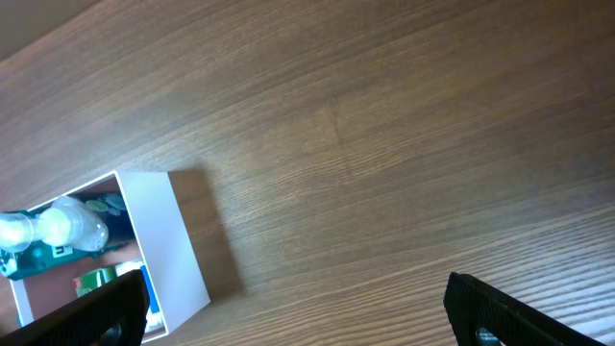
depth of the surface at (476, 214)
35.6 centimeters or so.
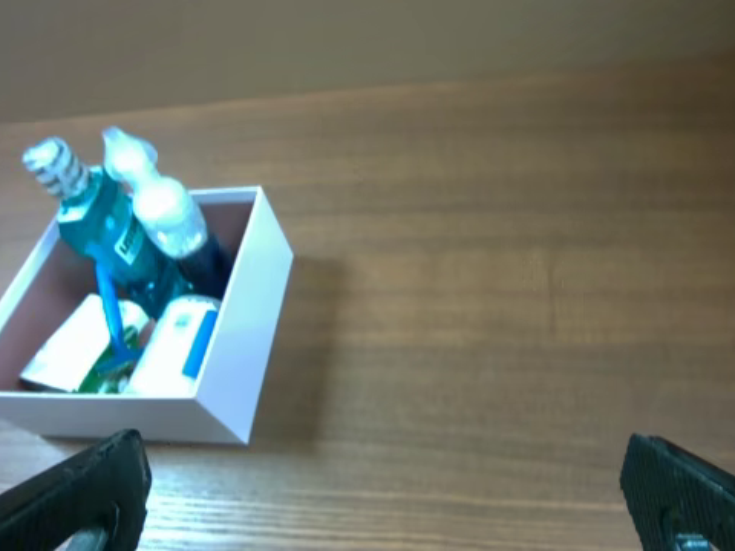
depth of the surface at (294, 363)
42.7 centimeters or so.
